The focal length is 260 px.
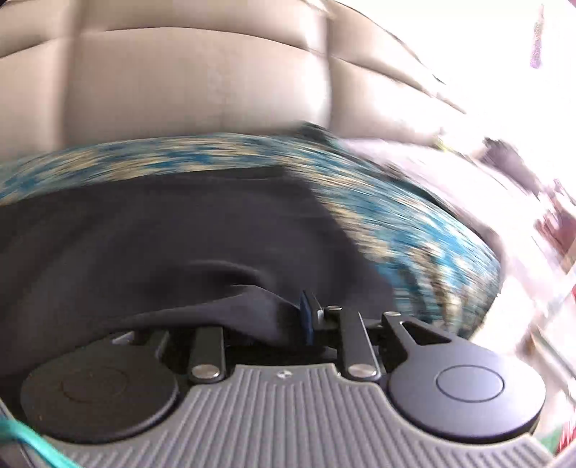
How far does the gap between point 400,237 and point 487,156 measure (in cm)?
121.3

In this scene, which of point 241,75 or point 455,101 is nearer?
point 241,75

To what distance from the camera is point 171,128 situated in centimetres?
46.7

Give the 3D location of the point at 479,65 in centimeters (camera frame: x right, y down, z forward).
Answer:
(111.1, -94.7, 101.0)

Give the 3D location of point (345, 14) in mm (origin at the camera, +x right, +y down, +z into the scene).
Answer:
(184, -643, 594)

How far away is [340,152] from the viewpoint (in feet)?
1.737

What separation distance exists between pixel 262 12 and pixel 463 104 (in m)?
1.179

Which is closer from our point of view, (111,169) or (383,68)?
(111,169)

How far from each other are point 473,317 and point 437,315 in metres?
0.104

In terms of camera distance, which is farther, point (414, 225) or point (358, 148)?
point (358, 148)

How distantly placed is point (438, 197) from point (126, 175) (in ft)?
1.697

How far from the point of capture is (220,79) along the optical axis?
477 millimetres

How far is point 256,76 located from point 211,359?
0.584 m

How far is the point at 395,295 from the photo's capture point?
0.202 metres

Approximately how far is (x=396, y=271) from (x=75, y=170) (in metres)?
0.374

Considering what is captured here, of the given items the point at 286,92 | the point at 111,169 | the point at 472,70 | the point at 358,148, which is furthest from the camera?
the point at 472,70

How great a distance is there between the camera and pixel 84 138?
1.283 feet

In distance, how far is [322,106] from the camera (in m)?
0.643

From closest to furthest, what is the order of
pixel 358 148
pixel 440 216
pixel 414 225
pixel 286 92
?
pixel 414 225 → pixel 440 216 → pixel 286 92 → pixel 358 148

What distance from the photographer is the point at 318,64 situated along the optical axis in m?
0.611

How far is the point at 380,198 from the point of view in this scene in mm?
349

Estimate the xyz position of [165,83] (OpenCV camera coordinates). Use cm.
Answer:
(-22.4, -28.4, 42.8)

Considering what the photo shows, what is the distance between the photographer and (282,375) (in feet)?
0.186
